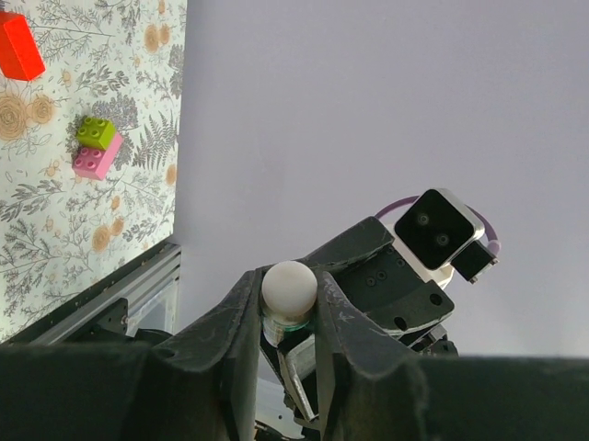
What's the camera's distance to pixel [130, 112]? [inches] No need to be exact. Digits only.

22

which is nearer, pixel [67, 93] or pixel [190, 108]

pixel [67, 93]

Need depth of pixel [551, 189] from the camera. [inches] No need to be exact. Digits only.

27

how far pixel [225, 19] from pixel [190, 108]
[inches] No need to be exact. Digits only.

7

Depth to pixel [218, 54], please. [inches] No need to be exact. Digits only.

28

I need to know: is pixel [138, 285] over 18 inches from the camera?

Yes

